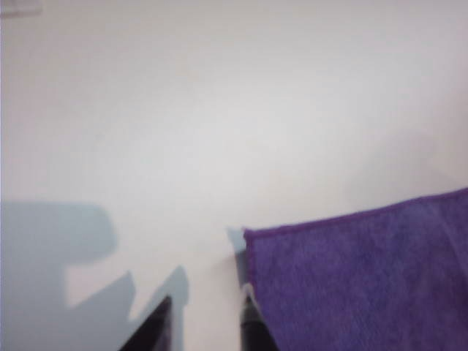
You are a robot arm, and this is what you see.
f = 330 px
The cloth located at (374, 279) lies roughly 13.8cm from the fingertips.
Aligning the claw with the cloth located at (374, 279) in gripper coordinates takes 8.8cm to the right and 7.0cm down.
